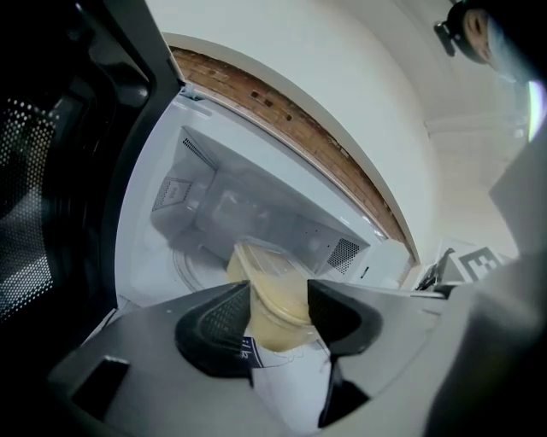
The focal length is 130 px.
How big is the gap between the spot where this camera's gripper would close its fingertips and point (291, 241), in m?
0.266

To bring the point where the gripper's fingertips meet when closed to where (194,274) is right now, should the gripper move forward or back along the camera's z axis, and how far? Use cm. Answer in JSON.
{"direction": "forward", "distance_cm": 6.0}

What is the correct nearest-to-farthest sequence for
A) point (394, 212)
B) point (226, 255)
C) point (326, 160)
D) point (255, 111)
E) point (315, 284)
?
1. point (315, 284)
2. point (226, 255)
3. point (255, 111)
4. point (326, 160)
5. point (394, 212)

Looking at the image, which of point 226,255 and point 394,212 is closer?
point 226,255

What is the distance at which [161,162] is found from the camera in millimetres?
86

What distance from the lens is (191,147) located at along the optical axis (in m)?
0.116

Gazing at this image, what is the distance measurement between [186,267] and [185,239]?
88 millimetres

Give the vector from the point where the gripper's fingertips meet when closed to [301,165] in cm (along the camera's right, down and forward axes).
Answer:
(1.7, -10.3, 0.6)

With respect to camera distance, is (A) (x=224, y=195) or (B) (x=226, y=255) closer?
(B) (x=226, y=255)

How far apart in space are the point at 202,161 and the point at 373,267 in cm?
34.1

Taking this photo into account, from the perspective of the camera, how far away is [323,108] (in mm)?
433

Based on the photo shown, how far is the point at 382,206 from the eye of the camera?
33.67 inches

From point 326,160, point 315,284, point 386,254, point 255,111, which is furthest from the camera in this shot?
point 326,160

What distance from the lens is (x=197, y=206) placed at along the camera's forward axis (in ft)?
1.040

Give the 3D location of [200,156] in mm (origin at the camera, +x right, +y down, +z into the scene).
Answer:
(-105, -87, 157)

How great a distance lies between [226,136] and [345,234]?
24.8cm

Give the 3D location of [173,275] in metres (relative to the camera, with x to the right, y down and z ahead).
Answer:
(-0.142, 0.081, 0.145)

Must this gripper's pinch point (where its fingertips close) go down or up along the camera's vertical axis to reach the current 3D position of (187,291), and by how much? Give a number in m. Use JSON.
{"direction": "down", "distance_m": 0.043}

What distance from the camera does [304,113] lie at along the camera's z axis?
1.759 feet

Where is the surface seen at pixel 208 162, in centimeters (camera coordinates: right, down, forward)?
(-12.0, -10.2, 21.0)

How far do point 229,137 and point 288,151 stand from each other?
5.2 centimetres

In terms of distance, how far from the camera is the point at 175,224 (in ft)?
0.758

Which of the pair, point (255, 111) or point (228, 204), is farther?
point (255, 111)

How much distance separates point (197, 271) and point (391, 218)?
4.584 feet

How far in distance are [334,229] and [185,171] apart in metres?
0.306

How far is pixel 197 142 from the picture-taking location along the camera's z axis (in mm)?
114

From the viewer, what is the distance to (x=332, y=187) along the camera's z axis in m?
0.131
